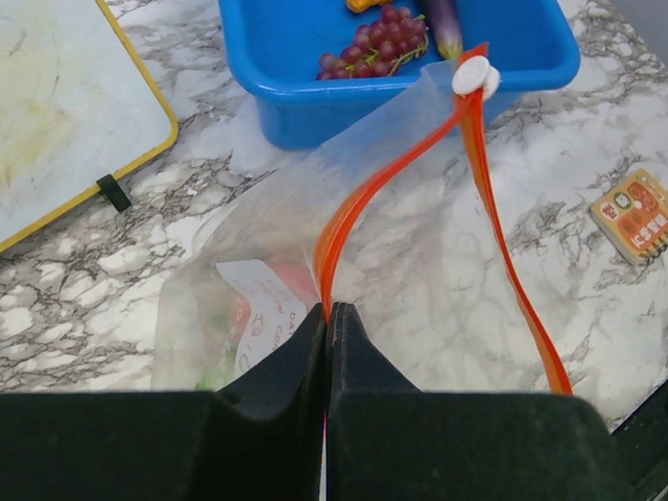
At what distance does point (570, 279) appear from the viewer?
1.511 ft

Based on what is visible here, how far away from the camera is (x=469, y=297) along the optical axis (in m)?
0.434

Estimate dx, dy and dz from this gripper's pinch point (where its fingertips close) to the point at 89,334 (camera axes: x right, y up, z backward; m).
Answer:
(-0.194, -0.047, -0.217)

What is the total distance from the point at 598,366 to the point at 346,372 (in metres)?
0.442

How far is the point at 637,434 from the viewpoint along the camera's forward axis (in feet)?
1.363

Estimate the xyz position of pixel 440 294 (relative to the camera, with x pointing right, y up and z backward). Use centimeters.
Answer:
(10.3, -4.2, -43.0)

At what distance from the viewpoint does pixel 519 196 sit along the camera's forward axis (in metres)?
0.484

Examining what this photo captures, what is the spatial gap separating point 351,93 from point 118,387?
0.945 ft

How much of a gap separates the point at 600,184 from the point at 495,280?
194mm

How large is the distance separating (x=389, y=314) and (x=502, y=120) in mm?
274

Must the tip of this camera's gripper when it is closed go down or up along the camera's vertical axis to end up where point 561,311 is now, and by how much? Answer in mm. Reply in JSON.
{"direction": "down", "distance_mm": 42}

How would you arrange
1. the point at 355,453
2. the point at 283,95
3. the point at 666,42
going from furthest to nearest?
the point at 666,42 > the point at 283,95 > the point at 355,453

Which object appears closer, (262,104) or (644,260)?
(262,104)

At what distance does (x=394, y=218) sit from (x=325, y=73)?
165 mm

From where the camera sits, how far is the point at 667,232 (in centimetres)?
49.0

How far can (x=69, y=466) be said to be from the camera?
1.23 inches

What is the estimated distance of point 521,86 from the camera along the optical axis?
14.71 inches

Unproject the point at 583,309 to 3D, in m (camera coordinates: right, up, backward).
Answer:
(0.258, -0.061, -0.452)

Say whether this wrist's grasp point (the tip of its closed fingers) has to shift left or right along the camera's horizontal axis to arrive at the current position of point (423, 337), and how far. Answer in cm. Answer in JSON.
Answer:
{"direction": "right", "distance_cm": 8.3}

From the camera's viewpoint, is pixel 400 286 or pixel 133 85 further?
pixel 400 286

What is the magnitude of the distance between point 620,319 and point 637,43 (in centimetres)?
41.0

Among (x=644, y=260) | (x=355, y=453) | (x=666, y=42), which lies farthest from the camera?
(x=666, y=42)

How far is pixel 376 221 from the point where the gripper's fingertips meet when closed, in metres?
0.302

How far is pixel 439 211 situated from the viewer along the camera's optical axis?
0.461 metres

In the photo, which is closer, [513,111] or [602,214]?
[602,214]

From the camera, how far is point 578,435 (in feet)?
0.102

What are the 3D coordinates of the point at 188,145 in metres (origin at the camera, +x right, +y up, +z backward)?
(-0.138, 0.100, -0.436)
